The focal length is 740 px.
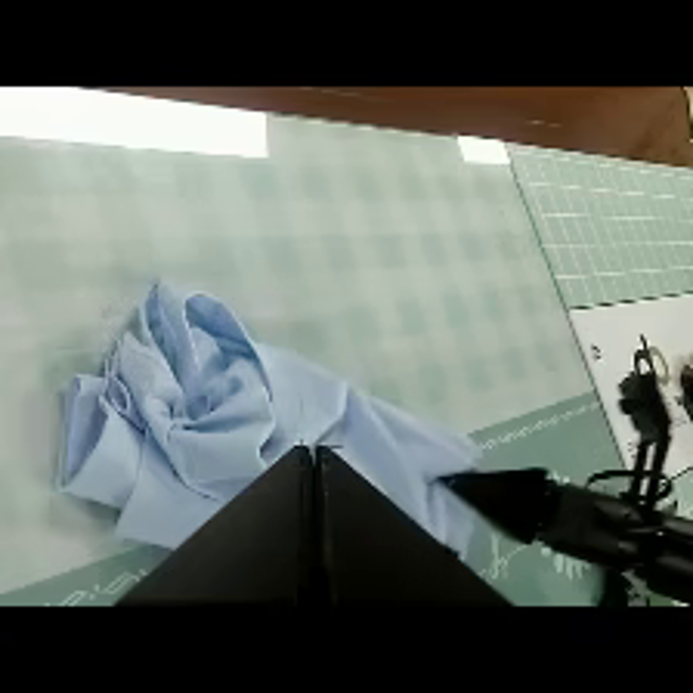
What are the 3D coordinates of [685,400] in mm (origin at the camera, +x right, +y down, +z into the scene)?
(570, 67, 1169)

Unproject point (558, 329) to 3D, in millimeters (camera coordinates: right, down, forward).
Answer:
(311, -38, 982)

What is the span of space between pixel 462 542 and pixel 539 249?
46.7cm

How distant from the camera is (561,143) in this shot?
349.6 centimetres

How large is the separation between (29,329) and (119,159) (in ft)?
0.58

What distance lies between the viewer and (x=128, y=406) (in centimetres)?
54.9

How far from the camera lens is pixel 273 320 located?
0.67m

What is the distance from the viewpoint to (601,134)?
3816 mm

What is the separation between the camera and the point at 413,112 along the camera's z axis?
276.3cm

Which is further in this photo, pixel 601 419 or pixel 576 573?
pixel 601 419

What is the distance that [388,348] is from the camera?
756 mm

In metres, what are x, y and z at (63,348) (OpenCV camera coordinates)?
(-0.186, -0.007, 0.532)

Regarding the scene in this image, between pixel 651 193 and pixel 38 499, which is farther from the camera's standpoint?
pixel 651 193

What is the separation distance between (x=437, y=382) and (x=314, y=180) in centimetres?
24.7

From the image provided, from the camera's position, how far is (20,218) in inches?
21.35

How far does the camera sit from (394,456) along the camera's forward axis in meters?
0.71

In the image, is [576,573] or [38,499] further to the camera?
[576,573]

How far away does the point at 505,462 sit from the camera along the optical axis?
0.82 meters

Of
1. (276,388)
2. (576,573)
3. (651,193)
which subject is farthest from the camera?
(651,193)

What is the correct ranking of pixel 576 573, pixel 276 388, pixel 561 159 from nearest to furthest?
pixel 276 388 < pixel 576 573 < pixel 561 159

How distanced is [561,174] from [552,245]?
16.0 cm

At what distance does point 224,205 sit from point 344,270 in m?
0.14

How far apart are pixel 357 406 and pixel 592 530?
0.762 feet
